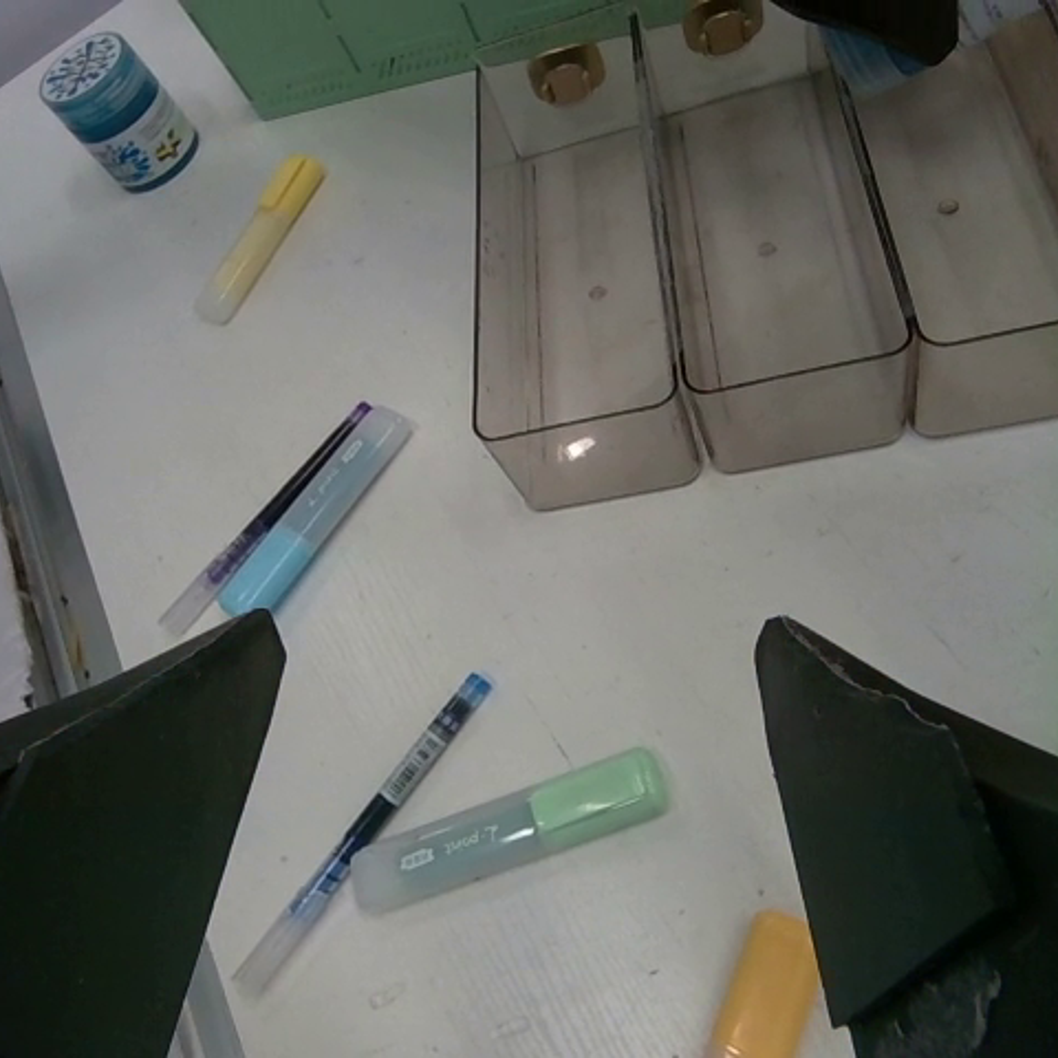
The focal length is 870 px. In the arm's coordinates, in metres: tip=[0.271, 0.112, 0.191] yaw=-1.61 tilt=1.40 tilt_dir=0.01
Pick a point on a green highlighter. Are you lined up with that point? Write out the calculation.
Green highlighter: pixel (609, 794)
Going straight down, the gripper lands at: (677, 826)
Error right in the image ≈ -0.020 m
Error up in the image ≈ 0.009 m
Image right, in the arm's axes = (cos(yaw), sin(yaw)) = (cos(-1.61), sin(-1.61)) = (-0.039, -0.999)
Image up, in the arm's axes = (-sin(yaw), cos(yaw)) = (0.999, -0.039)
Move = error right × image right + error up × image up = -0.020 × (-0.039, -0.999) + 0.009 × (0.999, -0.039) = (0.010, 0.020) m
Goal = tip + move = (0.271, 0.112) + (0.010, 0.020) = (0.281, 0.132) m
Length of the move = √(0.010² + 0.020²) = 0.022 m
Lined up (within 0.02 m)? 0.022 ≥ 0.02, so no
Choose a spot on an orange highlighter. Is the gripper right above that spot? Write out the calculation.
Orange highlighter: pixel (770, 992)
Going straight down, the gripper lands at: (677, 826)
Error right in the image ≈ 0.027 m
Error up in the image ≈ -0.052 m
Image right, in the arm's axes = (cos(yaw), sin(yaw)) = (cos(-1.61), sin(-1.61)) = (-0.039, -0.999)
Image up, in the arm's axes = (-sin(yaw), cos(yaw)) = (0.999, -0.039)
Move = error right × image right + error up × image up = 0.027 × (-0.039, -0.999) + (-0.052) × (0.999, -0.039) = (-0.053, -0.025) m
Goal = tip + move = (0.271, 0.112) + (-0.053, -0.025) = (0.218, 0.087) m
Length of the move = √((-0.053)² + (-0.025)²) = 0.059 m
Lined up (within 0.02 m)? 0.059 ≥ 0.02, so no
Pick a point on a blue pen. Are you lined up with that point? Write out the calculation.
Blue pen: pixel (285, 935)
Going straight down, the gripper lands at: (677, 826)
Error right in the image ≈ -0.150 m
Error up in the image ≈ -0.034 m
Image right, in the arm's axes = (cos(yaw), sin(yaw)) = (cos(-1.61), sin(-1.61)) = (-0.039, -0.999)
Image up, in the arm's axes = (-sin(yaw), cos(yaw)) = (0.999, -0.039)
Move = error right × image right + error up × image up = -0.150 × (-0.039, -0.999) + (-0.034) × (0.999, -0.039) = (-0.028, 0.151) m
Goal = tip + move = (0.271, 0.112) + (-0.028, 0.151) = (0.243, 0.263) m
Length of the move = √((-0.028)² + 0.151²) = 0.154 m
Lined up (within 0.02 m)? 0.154 ≥ 0.02, so no
